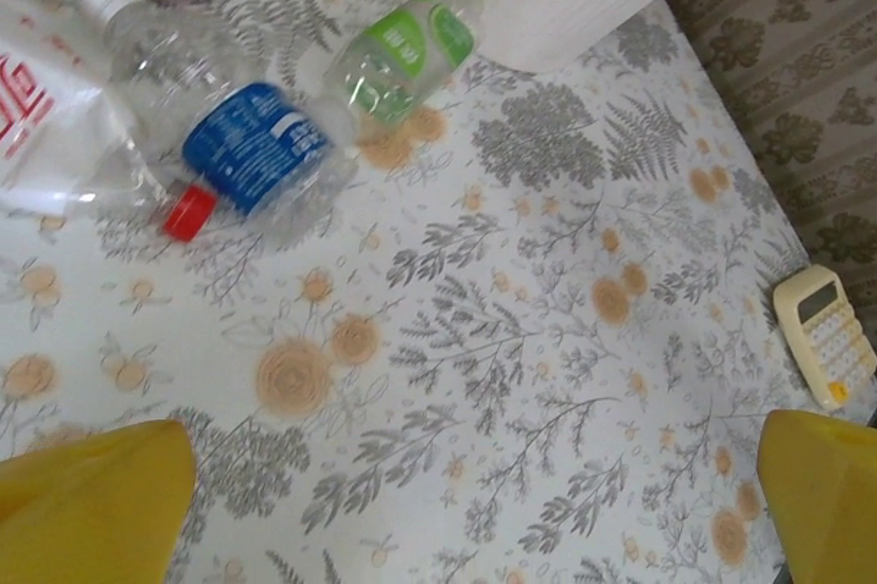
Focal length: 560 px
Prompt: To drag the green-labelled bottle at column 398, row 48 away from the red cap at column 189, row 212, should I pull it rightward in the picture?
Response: yes

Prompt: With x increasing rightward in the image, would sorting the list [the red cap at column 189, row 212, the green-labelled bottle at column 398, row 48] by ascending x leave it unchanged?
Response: yes

